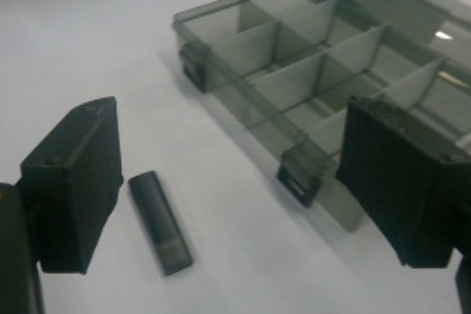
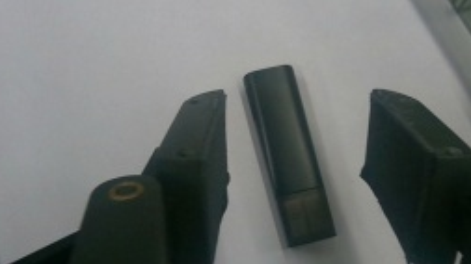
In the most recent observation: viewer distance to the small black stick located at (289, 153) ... 132 mm
